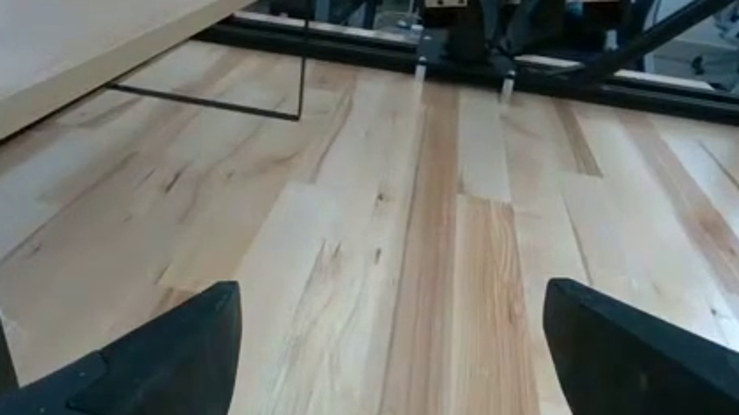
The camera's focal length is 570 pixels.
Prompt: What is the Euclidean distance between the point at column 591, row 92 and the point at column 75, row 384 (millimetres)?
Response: 728 mm.

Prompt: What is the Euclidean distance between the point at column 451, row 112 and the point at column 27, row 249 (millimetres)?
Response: 431 mm.

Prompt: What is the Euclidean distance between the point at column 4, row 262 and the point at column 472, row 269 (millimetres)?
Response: 285 mm.

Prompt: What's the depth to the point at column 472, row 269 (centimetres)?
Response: 37.7 cm.

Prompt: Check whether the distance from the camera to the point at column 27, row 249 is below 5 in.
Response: No.

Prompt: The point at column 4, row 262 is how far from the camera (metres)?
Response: 0.322 m.

